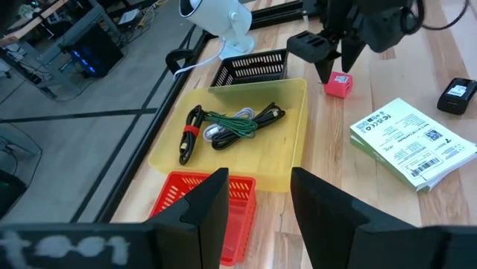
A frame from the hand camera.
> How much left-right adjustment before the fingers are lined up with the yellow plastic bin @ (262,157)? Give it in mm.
My estimate is 27 mm to the right.
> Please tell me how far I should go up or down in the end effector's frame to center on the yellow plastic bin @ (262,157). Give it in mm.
The gripper should go 119 mm down.
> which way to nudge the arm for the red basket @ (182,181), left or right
My answer: left.
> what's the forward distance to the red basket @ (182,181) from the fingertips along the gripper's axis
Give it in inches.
Looks like 9.8 in.
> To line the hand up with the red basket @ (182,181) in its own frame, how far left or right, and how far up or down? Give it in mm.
Go 105 mm to the left and 148 mm down.
